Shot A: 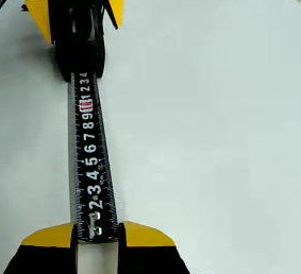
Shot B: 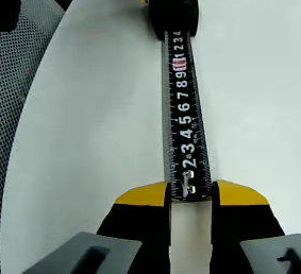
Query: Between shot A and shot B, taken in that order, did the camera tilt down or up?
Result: down
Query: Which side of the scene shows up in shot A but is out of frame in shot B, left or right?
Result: right
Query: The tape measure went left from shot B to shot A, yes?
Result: yes
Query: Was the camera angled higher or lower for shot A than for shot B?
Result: higher
